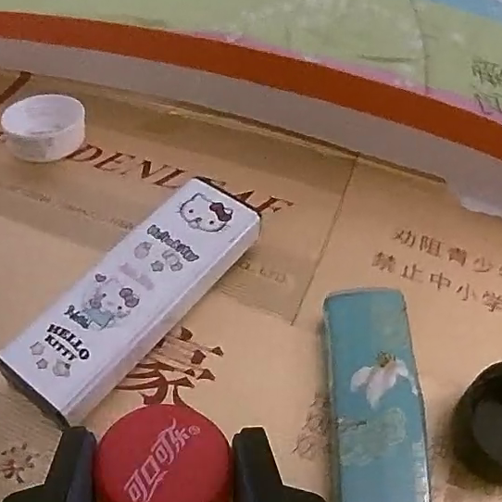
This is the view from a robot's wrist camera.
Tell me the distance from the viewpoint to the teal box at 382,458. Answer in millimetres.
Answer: approx. 116 millimetres
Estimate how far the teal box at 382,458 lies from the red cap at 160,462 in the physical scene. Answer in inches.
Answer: approx. 1.9 inches
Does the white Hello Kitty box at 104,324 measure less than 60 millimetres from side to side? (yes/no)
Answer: yes
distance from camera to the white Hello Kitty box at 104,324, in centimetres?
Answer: approx. 13.7 centimetres
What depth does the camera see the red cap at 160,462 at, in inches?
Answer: approx. 4.5 inches
